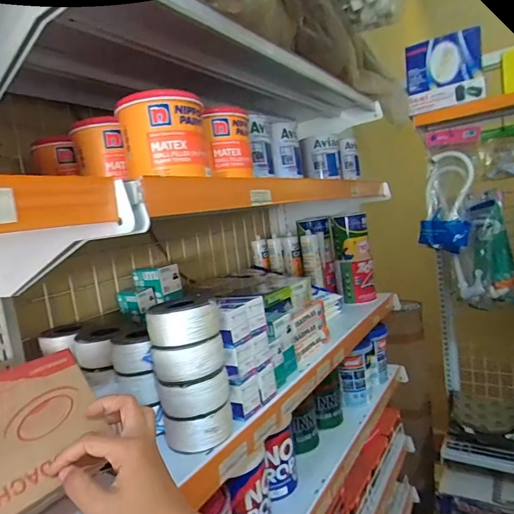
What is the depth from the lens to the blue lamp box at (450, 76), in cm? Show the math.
Opposite edges: (405, 81), (482, 61)
True span across the view ≈ 31.4 cm
Span in the image = sqrt((482 - 405)^2 + (81 - 61)^2) = 80 px
Focal length ≈ 380 px
Depth = focal length * true span / span in the image = 380 * 31.4 / 80 = 149.2 cm
